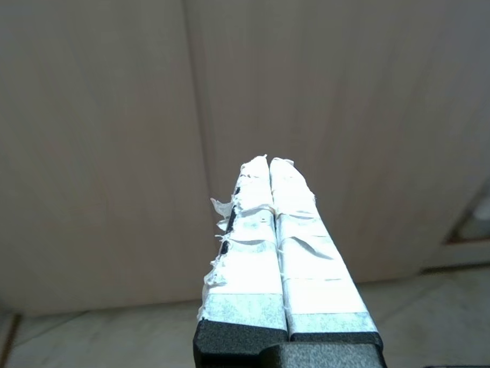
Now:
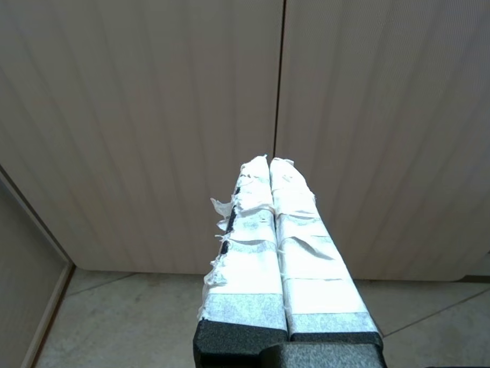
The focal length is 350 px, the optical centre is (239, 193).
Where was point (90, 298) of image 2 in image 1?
[41, 344]
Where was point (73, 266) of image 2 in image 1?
[18, 315]
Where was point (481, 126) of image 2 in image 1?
[415, 130]
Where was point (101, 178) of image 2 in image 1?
[28, 222]
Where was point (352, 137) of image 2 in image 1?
[289, 153]
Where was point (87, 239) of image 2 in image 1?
[27, 284]
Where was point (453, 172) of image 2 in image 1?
[395, 176]
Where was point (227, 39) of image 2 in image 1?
[138, 66]
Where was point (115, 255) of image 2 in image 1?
[62, 296]
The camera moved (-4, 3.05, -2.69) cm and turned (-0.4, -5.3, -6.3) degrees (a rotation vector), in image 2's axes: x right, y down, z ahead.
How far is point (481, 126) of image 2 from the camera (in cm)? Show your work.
Match in image 1: (415, 130)
Lens distortion: small
Without the rotation = (415, 130) rotated by (0.4, 5.3, 6.3) degrees = (464, 147)
Parallax in y = 147 - 126 = 21 px
Pixels from centre = 147 - 193 = -46 px
Depth = (focal length * move down - pixels from centre * move ahead) / parallax = (350 * 3.05 - (-46) * (-2.69)) / 21 = (1067.5 - 123.74) / 21 = 943.76 / 21 = 44.9 cm
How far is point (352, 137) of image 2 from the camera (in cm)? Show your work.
Match in image 1: (289, 153)
Lens distortion: small
Without the rotation = (289, 153) rotated by (0.4, 5.3, 6.3) degrees = (327, 157)
Parallax in x = 327 - 352 = -25 px
Pixels from centre = 327 - 239 = 88 px
Depth = (focal length * move right - pixels from centre * move ahead) / parallax = (350 * (-4) - 88 * (-2.69)) / (-25) = (-1400 - (-236.72)) / (-25) = -1163.28 / (-25) = 46.5 cm
